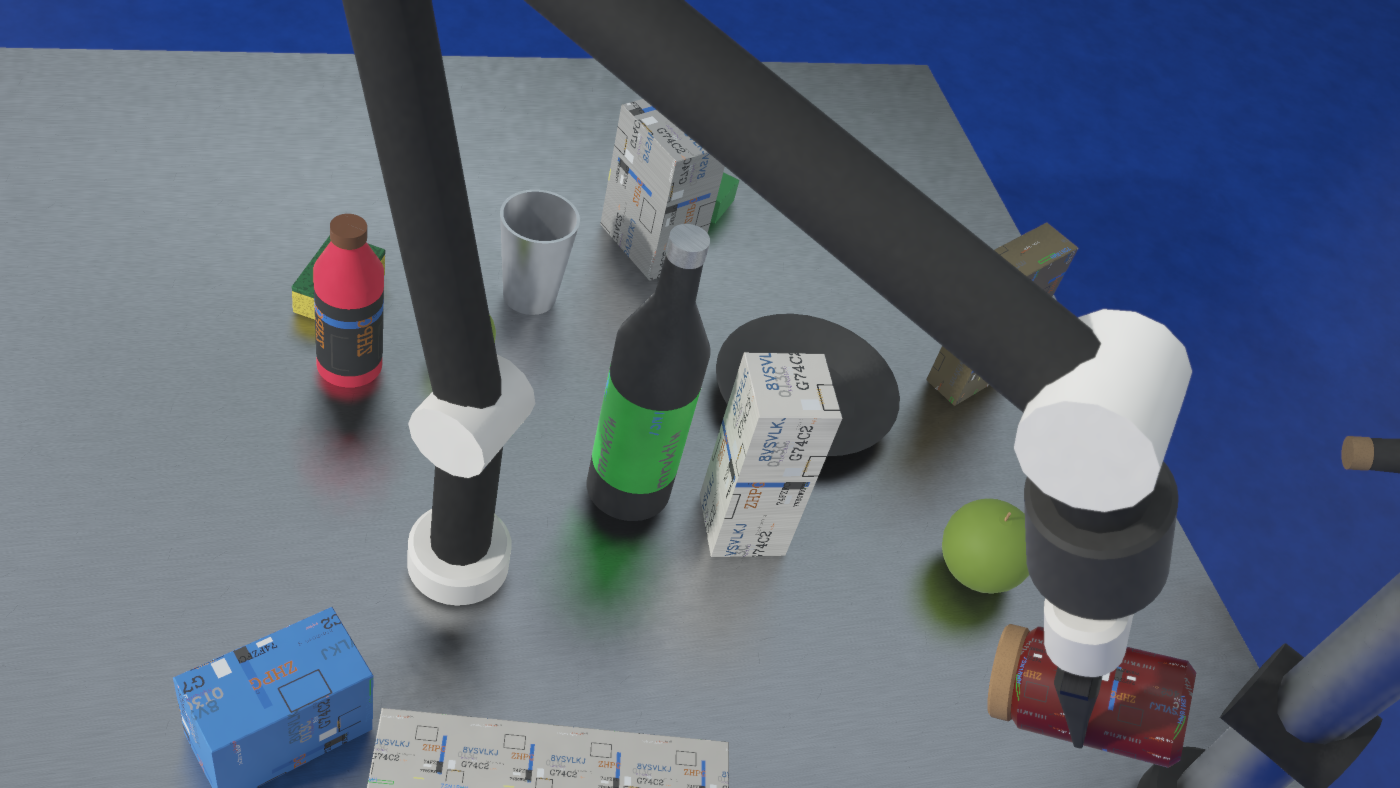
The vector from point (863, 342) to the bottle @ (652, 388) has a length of 0.363 metres.
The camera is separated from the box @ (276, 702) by 0.914 metres.
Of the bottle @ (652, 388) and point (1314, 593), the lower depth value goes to the bottle @ (652, 388).
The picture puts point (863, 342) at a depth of 1.341 metres.
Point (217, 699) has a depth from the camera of 0.907 metres.
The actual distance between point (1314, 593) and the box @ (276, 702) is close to 1.698 metres.
